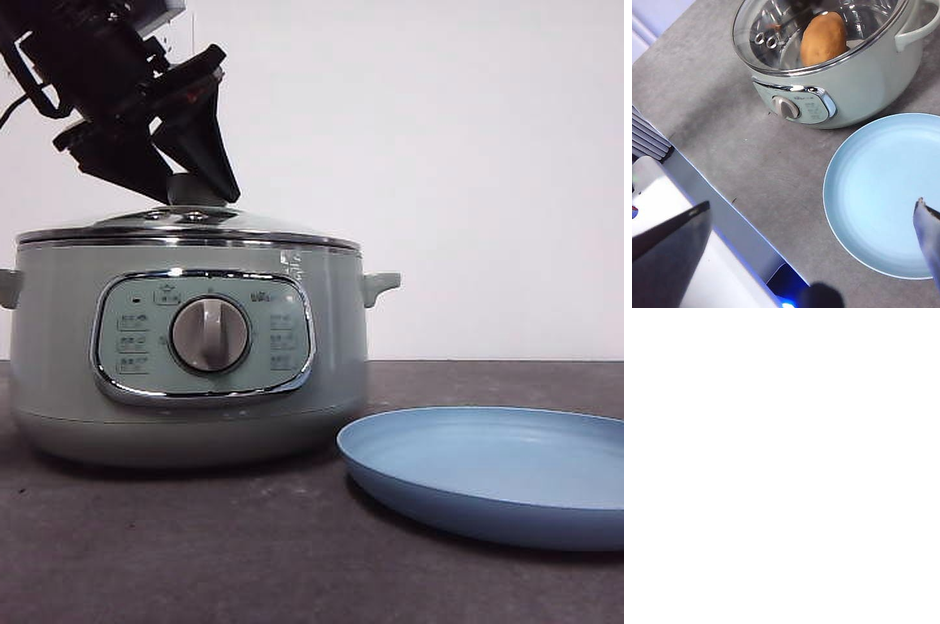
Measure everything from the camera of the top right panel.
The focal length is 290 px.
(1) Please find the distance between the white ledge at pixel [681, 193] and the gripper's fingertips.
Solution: roughly 42.0 centimeters
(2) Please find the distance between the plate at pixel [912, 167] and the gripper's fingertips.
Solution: roughly 26.0 centimeters
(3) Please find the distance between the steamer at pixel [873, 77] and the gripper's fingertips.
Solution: roughly 24.4 centimeters
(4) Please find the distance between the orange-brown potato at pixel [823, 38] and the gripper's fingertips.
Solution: roughly 30.1 centimeters
